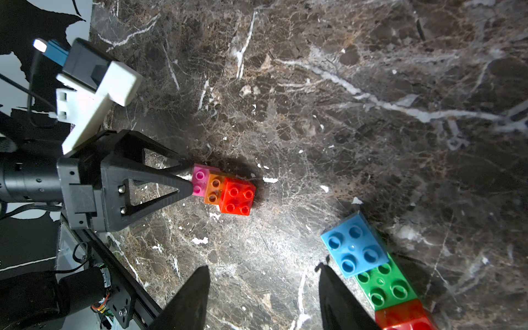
Does the blue brick @ (352,242) have a width larger than 8 cm?
no

What depth does the camera see the green brick @ (385,286) at?
Close to 13.5 cm.

